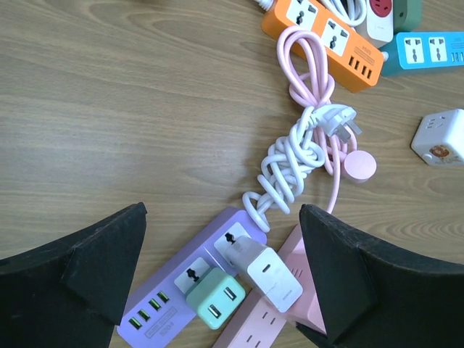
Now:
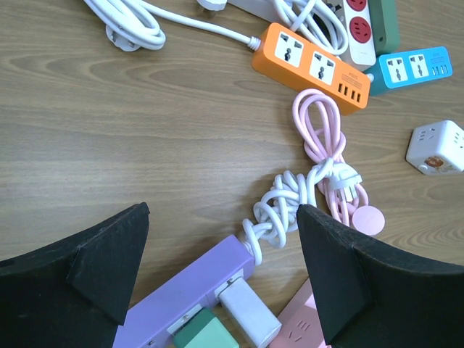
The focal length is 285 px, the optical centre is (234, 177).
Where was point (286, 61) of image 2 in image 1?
[298, 24]
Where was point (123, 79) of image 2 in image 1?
[124, 24]
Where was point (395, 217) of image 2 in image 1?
[392, 204]
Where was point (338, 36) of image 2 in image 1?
[357, 6]
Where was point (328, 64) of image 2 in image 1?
[342, 34]
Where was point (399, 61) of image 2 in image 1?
[417, 42]
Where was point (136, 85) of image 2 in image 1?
[137, 32]
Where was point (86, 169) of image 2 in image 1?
[77, 112]
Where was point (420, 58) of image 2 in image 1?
[441, 41]
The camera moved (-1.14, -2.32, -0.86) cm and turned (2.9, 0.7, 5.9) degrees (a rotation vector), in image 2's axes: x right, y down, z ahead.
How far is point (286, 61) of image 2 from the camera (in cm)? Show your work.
Match in image 1: (298, 24)
Lens distortion: small
Without the rotation = (298, 24) rotated by (-2.9, -0.7, -5.9) degrees = (278, 37)
Disparity in y = 37 - 61 = -24 px
Pixels from centre = 37 - 177 = -140 px
Depth = (focal length · move down - pixels from centre · move ahead) / disparity = (285 · (-2.32) - (-140) · (-0.86)) / (-24) = (-661.2 - 120.4) / (-24) = -781.6 / (-24) = 32.6 cm
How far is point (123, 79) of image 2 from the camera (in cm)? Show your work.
Match in image 1: (124, 24)
Lens distortion: small
Without the rotation = (124, 24) rotated by (-2.9, -0.7, -5.9) degrees = (109, 53)
Disparity in y = 53 - 79 = -26 px
Pixels from centre = 53 - 177 = -124 px
Depth = (focal length · move down - pixels from centre · move ahead) / disparity = (285 · (-2.32) - (-124) · (-0.86)) / (-26) = (-661.2 - 106.64) / (-26) = -767.84 / (-26) = 29.5 cm
